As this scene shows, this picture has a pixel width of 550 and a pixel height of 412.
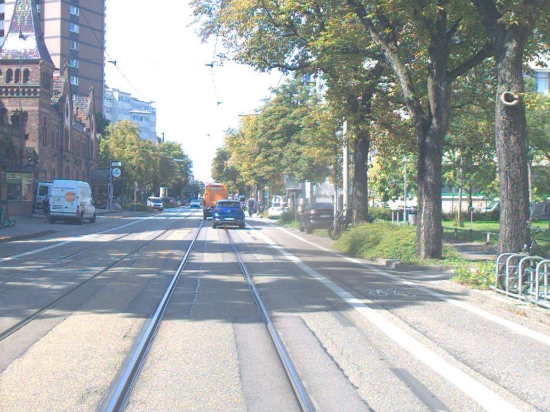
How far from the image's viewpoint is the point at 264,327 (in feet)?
34.2

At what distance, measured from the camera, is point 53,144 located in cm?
7621

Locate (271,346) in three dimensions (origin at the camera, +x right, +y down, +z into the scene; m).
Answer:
(-0.04, 1.41, 9.13)

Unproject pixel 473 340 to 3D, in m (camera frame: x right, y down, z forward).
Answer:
(2.25, 1.45, 9.95)

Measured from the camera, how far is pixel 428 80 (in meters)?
24.1

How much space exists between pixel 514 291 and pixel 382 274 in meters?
4.28

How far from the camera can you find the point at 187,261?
70.3 ft

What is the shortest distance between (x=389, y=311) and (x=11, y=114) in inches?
2462

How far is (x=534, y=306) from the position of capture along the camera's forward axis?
43.2 feet

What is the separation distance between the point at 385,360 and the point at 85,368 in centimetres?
286

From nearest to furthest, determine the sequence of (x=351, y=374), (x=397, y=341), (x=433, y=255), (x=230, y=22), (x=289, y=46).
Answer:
1. (x=351, y=374)
2. (x=397, y=341)
3. (x=433, y=255)
4. (x=230, y=22)
5. (x=289, y=46)

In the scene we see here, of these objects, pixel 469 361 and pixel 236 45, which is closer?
pixel 469 361

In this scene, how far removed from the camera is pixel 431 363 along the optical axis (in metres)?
8.45

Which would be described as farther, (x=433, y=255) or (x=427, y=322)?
(x=433, y=255)

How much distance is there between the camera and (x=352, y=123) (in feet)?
119

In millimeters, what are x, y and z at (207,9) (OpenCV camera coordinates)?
(-2581, -7159, 32672)

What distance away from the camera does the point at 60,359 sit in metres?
8.04

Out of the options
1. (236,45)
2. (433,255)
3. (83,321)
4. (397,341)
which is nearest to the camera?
(397,341)

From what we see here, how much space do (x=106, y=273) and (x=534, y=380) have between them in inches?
444

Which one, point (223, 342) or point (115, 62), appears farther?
point (115, 62)

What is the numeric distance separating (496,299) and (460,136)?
29.9m

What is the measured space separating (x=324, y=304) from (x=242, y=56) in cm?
1900

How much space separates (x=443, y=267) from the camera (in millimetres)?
21485
